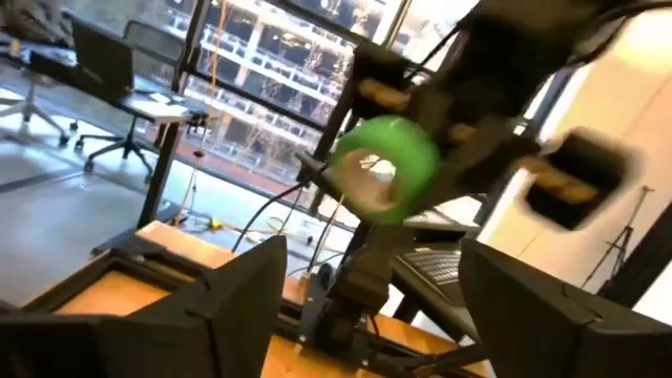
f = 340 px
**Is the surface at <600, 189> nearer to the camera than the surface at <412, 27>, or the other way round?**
The surface at <600, 189>.

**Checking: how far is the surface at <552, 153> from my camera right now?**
Approx. 0.21 m.

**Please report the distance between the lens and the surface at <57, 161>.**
Approx. 2.35 m.

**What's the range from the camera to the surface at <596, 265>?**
Approx. 3.14 m.

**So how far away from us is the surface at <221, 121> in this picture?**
Approx. 3.25 m.

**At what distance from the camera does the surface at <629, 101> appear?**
Approx. 2.71 m.

